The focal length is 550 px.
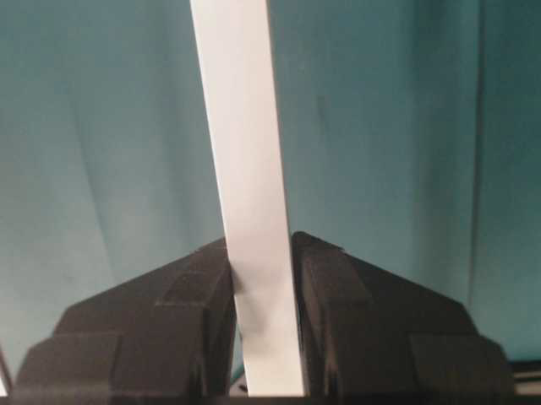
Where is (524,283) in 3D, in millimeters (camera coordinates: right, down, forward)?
(241, 69, 514)

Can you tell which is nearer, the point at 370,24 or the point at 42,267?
the point at 370,24

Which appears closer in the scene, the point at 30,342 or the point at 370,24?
the point at 370,24

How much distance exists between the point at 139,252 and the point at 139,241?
0.038 ft

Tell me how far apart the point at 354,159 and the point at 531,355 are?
0.899ft

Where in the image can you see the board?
(241, 127)

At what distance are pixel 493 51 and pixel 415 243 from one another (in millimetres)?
176

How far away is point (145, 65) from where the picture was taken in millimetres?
450

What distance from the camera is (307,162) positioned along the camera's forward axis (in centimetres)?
47.7

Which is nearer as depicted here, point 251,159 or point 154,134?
point 251,159

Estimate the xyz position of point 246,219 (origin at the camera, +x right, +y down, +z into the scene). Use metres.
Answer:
(-0.005, 0.002, 0.125)

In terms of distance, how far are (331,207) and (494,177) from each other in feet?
0.47

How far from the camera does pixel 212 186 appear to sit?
48.6 cm

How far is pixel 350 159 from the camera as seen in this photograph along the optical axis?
0.47 metres

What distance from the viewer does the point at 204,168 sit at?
48.0cm

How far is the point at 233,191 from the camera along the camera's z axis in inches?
4.86

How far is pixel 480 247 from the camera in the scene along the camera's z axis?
503mm

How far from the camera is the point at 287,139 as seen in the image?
47.1cm
